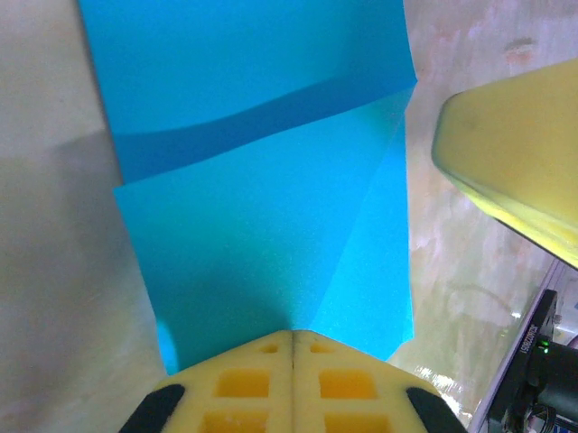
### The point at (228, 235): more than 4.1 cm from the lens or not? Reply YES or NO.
YES

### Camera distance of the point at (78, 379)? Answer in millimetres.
61 mm

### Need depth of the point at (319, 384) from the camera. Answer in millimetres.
66 mm

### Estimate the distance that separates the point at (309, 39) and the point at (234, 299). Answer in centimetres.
6.6 cm

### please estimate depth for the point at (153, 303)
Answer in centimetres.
6.8 cm

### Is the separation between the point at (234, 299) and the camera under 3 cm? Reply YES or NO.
NO

